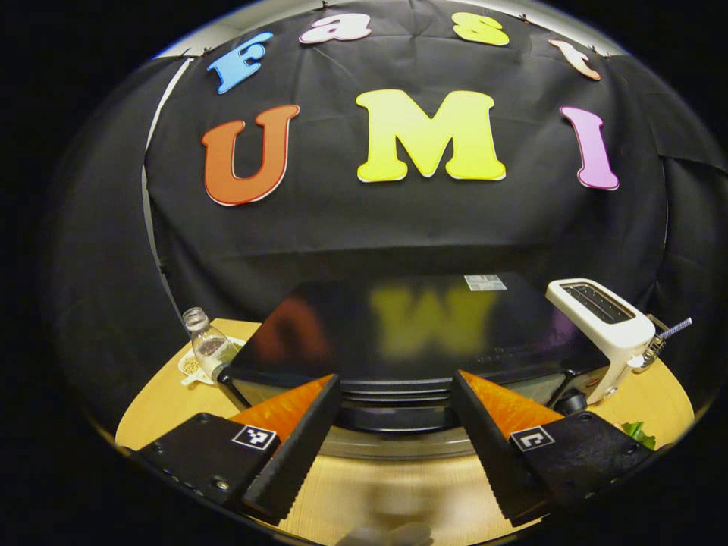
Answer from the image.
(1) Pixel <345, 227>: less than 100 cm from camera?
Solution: Yes.
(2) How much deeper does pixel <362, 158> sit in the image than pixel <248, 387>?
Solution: Approximately 32.2 cm.
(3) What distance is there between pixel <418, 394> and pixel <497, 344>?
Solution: Approximately 7.4 cm.
